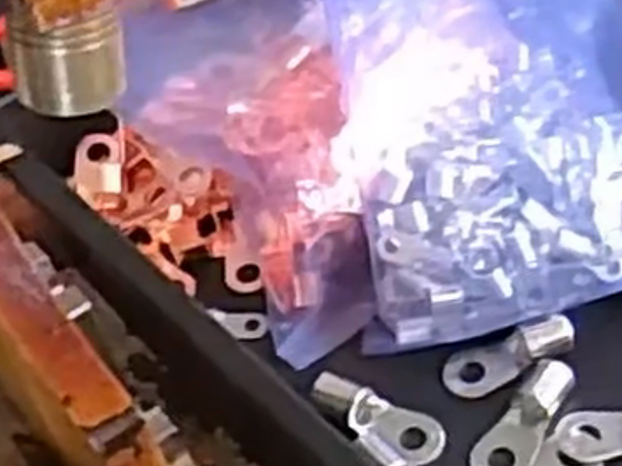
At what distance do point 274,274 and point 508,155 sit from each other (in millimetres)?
105

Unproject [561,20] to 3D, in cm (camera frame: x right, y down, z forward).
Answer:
(10.4, -8.9, 48.6)

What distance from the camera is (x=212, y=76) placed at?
535 millimetres

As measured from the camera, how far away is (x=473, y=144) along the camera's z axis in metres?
0.465

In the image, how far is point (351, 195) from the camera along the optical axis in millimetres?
459

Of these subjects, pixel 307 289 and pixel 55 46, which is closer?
pixel 55 46

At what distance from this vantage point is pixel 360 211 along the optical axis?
1.506 feet

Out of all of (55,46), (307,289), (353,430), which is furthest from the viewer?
(307,289)

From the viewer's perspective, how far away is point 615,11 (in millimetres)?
475

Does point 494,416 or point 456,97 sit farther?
point 456,97

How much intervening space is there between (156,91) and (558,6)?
17.7 centimetres

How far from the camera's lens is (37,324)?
349 millimetres

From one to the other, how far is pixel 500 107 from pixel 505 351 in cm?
10.2

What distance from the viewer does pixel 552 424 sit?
42.6 centimetres

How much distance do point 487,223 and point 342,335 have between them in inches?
2.91

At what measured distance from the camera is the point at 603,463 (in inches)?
16.27

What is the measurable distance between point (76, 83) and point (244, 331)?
0.693ft

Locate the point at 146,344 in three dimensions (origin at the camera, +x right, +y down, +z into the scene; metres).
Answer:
(-0.062, 0.042, 0.470)

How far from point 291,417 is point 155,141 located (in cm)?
18.4

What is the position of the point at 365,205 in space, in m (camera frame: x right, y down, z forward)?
(0.021, -0.010, 0.459)

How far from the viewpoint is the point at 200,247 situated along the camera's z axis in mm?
509

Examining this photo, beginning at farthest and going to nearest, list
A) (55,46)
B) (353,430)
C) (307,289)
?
(307,289)
(353,430)
(55,46)

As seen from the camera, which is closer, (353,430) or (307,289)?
(353,430)
